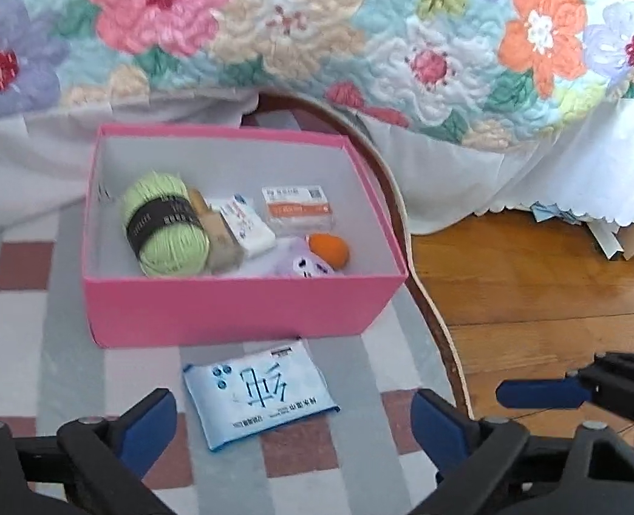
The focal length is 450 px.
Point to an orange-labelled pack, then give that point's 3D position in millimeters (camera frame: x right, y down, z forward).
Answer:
(300, 209), at (-18, -56, 529)

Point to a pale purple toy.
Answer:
(306, 265)

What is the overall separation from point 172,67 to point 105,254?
21.5 centimetres

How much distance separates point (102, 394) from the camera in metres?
0.351

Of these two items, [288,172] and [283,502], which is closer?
[283,502]

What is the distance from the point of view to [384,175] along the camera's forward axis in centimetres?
55.6

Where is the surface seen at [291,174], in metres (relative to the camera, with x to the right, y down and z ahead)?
(-0.030, -0.100, 0.540)

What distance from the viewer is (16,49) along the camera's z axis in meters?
0.333

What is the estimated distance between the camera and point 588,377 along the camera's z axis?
0.205 meters

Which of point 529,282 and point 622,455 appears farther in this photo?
point 529,282

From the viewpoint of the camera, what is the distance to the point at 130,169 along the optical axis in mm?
469

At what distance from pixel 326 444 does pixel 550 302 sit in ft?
1.507

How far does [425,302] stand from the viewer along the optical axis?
1.803ft

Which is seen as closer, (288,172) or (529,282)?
(288,172)

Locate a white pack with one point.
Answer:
(249, 226)

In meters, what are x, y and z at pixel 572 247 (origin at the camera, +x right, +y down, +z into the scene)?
(0.497, -0.028, 0.786)

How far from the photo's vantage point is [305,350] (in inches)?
16.93

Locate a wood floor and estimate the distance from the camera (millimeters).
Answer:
[559, 280], 697 millimeters

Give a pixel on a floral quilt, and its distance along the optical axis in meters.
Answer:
(285, 13), 0.397 meters

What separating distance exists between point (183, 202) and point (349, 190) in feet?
0.620

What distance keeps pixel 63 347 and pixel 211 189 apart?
25.1cm

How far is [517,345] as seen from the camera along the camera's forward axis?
563mm
